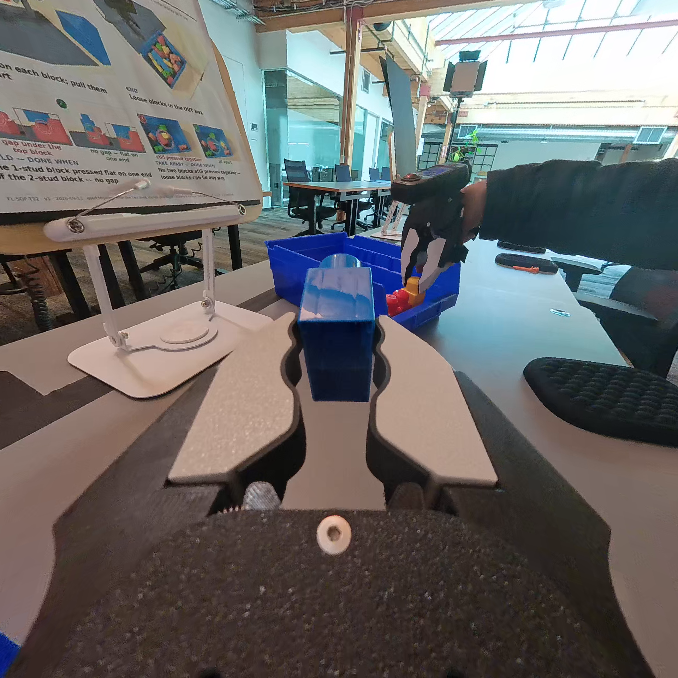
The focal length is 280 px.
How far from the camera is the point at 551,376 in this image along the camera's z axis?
353 millimetres

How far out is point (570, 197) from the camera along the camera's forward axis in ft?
1.221

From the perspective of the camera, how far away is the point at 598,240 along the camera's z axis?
381mm

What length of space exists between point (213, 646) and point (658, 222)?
53.5cm

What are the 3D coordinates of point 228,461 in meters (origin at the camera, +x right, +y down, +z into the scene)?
(-0.025, 0.028, 0.065)

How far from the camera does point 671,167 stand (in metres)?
0.329

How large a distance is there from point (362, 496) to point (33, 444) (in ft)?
0.947

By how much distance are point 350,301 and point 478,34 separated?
7490 millimetres

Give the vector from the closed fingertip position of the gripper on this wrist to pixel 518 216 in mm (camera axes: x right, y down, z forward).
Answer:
(260, -166, 265)

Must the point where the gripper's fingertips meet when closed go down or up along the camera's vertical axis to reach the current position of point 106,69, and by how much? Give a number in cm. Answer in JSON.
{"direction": "up", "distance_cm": 24.9}

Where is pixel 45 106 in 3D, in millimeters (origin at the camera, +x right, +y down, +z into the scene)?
(-244, -193, 236)

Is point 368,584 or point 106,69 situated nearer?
point 368,584

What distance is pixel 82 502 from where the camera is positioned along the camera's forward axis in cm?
18.5

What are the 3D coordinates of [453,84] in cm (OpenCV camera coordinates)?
(103.4, -229.3, 256.8)

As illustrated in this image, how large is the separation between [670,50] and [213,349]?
7.764 meters

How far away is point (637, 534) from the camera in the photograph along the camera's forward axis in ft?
0.707

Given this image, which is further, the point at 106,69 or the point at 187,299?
the point at 187,299

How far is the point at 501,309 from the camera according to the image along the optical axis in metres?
0.582

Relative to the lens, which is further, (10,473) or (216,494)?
(10,473)

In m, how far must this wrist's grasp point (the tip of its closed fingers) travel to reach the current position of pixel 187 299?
0.474

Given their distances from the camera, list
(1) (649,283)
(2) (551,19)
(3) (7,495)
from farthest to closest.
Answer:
(2) (551,19) → (1) (649,283) → (3) (7,495)

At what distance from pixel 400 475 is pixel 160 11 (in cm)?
51.0

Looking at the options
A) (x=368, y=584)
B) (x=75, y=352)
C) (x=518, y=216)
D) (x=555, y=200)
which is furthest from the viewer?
(x=518, y=216)

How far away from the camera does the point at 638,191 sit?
342 millimetres

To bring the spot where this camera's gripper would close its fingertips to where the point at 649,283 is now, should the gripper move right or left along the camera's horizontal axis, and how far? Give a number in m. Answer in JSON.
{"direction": "right", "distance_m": 1.042}

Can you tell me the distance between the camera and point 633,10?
3.597 m

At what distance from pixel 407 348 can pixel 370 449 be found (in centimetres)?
4.2
